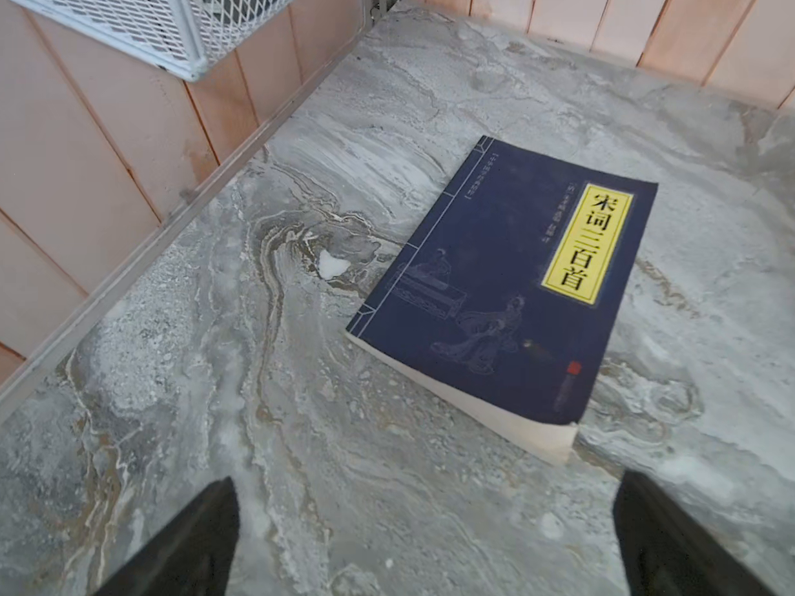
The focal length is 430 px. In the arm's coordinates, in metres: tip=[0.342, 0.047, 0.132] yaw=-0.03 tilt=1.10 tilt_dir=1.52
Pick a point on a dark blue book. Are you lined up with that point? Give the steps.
Dark blue book: at (509, 287)
Spot straight below the gripper: (415, 543)
Gap right in the picture ≈ 0.052 m
Gap up in the picture ≈ 0.117 m
Picture right, in the arm's axes = (cos(yaw), sin(yaw)) = (cos(-0.03), sin(-0.03)) = (1.000, -0.030)
Picture up, in the arm's axes = (-sin(yaw), cos(yaw)) = (0.030, 1.000)
Move = gap right × picture right + gap up × picture up = 0.052 × (1.000, -0.030) + 0.117 × (0.030, 1.000) = (0.056, 0.115) m
New position = tip + move = (0.342, 0.047) + (0.056, 0.115) = (0.398, 0.162) m
Distance to move = √(0.056² + 0.115²) = 0.128 m
Lined up (within 0.02 m)? 0.128 ≥ 0.02, so no
